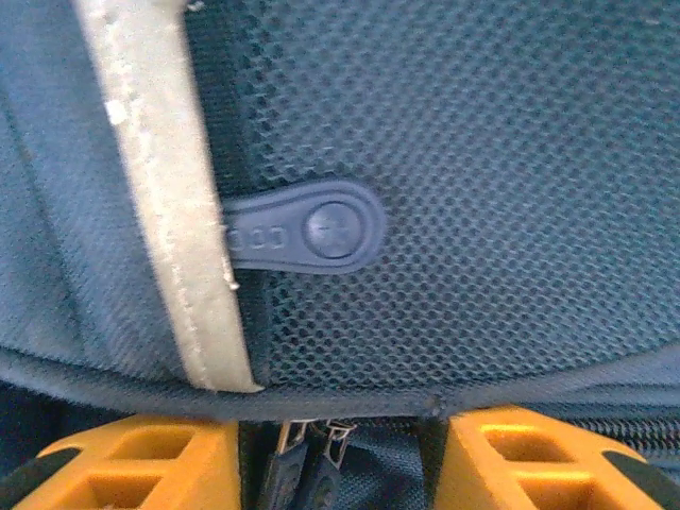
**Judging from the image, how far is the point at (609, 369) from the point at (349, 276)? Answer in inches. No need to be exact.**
2 inches

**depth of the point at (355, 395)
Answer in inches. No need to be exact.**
3 inches

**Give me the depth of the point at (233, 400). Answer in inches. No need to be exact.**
3 inches

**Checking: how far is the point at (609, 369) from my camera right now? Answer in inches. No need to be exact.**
3 inches

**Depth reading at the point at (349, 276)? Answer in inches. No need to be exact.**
3 inches

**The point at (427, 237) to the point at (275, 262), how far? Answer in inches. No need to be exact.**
1 inch

